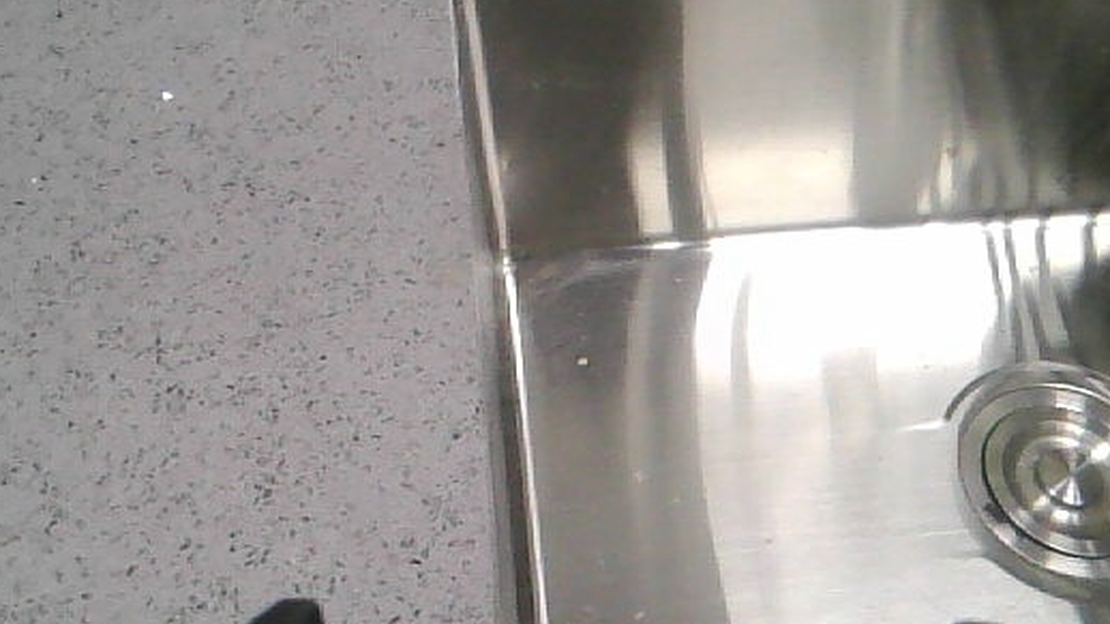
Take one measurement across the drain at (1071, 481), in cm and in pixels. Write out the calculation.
Actual size ≈ 12.5 cm
Edges: (1042, 364), (1100, 597)
Size in pixels = √((1100 − 1042)² + (597 − 364)²) = 240 px
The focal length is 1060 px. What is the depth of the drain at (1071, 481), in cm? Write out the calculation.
Distance from the camera = focal length × actual size ÷ size in pixels = 1060 × 12.5 ÷ 240 = 55.2 cm
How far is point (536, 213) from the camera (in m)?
0.53
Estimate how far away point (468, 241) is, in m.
0.34
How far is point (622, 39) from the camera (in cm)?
46.5
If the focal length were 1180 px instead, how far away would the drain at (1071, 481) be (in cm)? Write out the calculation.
Distance from the camera = focal length × actual size ÷ size in pixels = 1180 × 12.5 ÷ 240 = 61.5 cm
